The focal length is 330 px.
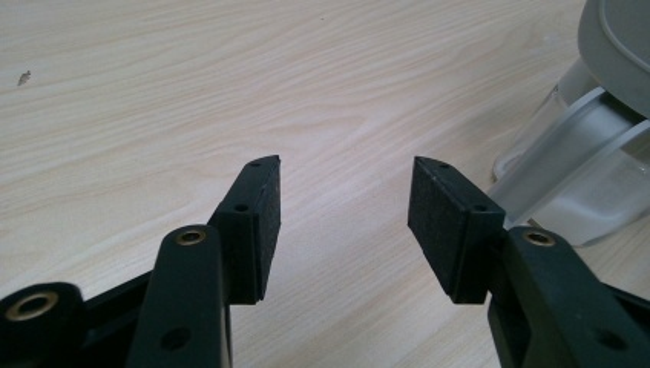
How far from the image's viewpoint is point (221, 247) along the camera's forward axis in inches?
3.08

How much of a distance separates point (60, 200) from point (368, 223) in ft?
0.550

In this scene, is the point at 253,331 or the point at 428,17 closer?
the point at 253,331

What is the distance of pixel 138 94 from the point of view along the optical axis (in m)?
0.228

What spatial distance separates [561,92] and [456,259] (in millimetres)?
129

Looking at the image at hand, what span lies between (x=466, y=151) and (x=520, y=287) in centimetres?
17.9

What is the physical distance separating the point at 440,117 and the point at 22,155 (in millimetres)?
268

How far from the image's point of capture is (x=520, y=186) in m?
0.153

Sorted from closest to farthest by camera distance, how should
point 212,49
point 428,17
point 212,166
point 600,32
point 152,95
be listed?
point 600,32 < point 212,166 < point 152,95 < point 212,49 < point 428,17

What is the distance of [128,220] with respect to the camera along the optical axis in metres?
0.175

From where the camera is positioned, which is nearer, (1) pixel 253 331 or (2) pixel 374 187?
(1) pixel 253 331

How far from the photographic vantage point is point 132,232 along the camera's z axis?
0.562 feet

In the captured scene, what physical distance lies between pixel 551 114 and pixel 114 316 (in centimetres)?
19.4

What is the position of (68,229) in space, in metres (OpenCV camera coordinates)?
(-0.131, 0.023, 0.169)

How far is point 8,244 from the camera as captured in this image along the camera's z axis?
161mm

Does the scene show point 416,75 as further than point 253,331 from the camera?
Yes

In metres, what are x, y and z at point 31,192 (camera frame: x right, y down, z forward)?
(-0.159, 0.004, 0.178)

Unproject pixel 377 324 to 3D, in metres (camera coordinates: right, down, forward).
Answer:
(0.025, 0.066, 0.157)

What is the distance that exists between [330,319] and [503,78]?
0.248 m

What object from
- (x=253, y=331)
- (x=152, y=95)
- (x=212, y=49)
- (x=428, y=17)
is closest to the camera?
(x=253, y=331)

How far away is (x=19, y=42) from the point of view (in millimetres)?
247

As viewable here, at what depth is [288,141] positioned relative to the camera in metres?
0.217

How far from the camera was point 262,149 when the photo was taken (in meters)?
0.211
